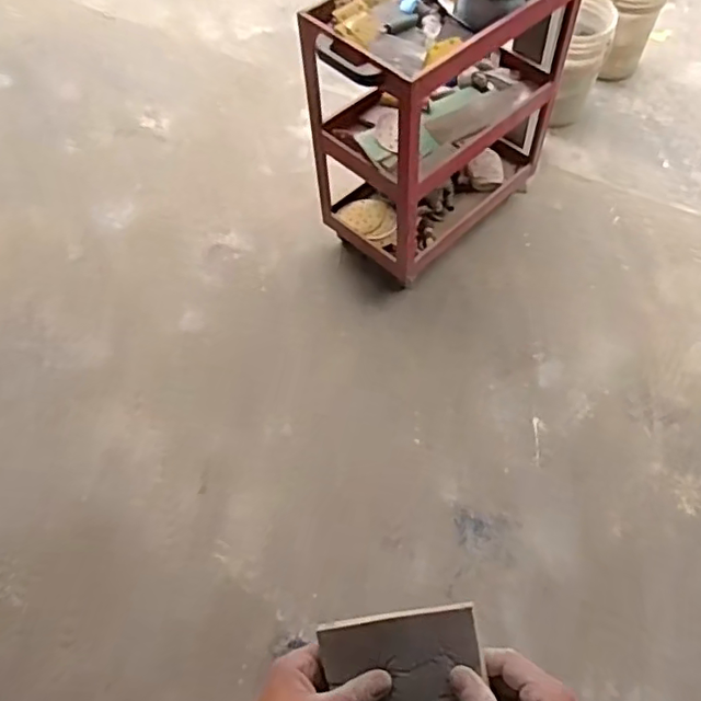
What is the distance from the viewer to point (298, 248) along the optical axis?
6.565 feet

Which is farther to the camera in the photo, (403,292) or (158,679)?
(403,292)

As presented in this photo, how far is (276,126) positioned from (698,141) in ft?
5.070

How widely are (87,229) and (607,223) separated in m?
1.708

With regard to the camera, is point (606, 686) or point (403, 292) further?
point (403, 292)

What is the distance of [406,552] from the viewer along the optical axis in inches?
58.19

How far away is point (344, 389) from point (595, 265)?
2.977 feet

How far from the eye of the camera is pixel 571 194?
6.805 feet

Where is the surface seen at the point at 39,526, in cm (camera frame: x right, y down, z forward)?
(-72.0, 41.3, 155.3)

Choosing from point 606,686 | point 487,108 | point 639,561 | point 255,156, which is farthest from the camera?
point 255,156

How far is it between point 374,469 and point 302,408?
25.9 centimetres

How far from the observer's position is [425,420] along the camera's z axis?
65.12 inches

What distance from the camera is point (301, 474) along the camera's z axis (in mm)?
1597

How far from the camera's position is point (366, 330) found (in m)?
1.798

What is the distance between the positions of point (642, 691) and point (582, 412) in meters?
0.672

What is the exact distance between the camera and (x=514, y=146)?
6.504 feet

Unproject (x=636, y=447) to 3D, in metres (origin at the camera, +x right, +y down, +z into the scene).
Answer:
(0.765, 0.258, 1.591)

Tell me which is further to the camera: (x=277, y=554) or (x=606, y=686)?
(x=277, y=554)

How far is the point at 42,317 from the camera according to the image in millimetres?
1954

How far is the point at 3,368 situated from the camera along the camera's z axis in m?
1.810

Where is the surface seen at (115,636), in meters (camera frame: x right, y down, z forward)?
(-0.506, 0.625, 1.421)

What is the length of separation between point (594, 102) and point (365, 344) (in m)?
1.362

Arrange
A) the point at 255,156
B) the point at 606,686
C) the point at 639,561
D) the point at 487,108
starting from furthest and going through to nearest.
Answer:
the point at 255,156, the point at 487,108, the point at 639,561, the point at 606,686
